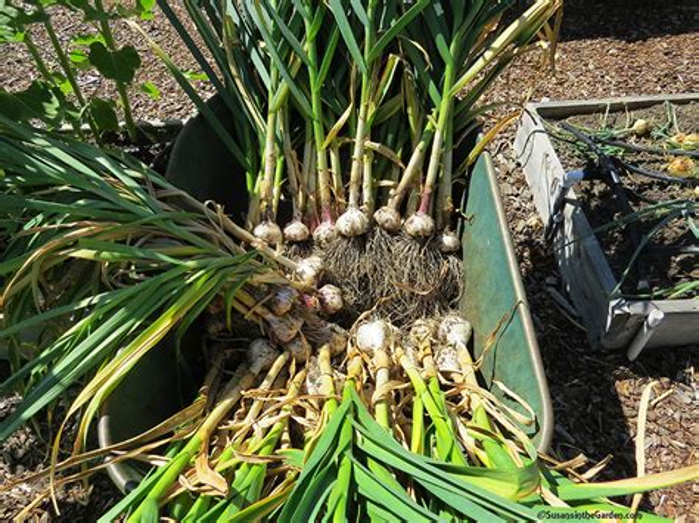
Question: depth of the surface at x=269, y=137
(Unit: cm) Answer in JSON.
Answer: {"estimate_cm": 201.0}

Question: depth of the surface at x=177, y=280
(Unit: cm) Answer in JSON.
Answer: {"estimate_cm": 169.7}

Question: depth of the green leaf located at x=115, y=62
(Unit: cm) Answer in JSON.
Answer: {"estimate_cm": 195.9}

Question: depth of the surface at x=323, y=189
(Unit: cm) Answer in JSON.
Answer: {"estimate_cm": 202.7}

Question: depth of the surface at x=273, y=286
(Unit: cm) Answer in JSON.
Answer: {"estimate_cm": 187.9}

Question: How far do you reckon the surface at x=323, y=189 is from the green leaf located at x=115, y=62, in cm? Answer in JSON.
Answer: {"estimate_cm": 48.8}

